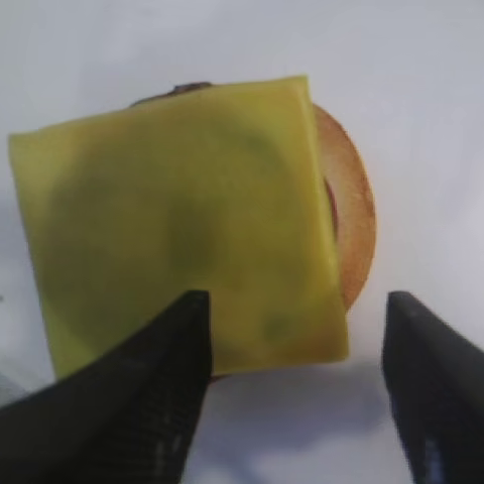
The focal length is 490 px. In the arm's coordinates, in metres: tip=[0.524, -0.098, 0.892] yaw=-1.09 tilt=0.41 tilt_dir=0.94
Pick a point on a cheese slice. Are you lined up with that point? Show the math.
Cheese slice: pixel (156, 201)
Where the gripper would land: (307, 315)
Error right in the picture ≈ -0.043 m
Error up in the picture ≈ 0.032 m
Picture right, in the arm's axes = (cos(yaw), sin(yaw)) = (cos(-1.09), sin(-1.09)) = (0.462, -0.887)
Picture up, in the arm's axes = (-sin(yaw), cos(yaw)) = (0.887, 0.462)
Move = error right · picture right + error up · picture up = -0.043 · (0.462, -0.887) + 0.032 · (0.887, 0.462) = (0.009, 0.053) m
Target = tip + move = (0.524, -0.098) + (0.009, 0.053) = (0.533, -0.045) m
Distance to move = √(0.009² + 0.053²) = 0.054 m
Lined up (within 0.02 m)? 0.054 ≥ 0.02, so no
